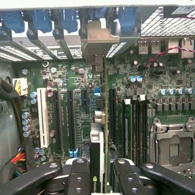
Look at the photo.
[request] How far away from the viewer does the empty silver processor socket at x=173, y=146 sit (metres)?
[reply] 0.251
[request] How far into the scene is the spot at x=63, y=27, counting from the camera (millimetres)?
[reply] 116
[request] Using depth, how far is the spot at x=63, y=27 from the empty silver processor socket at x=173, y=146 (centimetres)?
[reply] 23.5
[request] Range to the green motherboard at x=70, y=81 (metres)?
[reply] 0.234
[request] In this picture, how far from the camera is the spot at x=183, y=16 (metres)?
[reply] 0.111
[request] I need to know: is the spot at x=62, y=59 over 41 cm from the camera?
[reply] nope
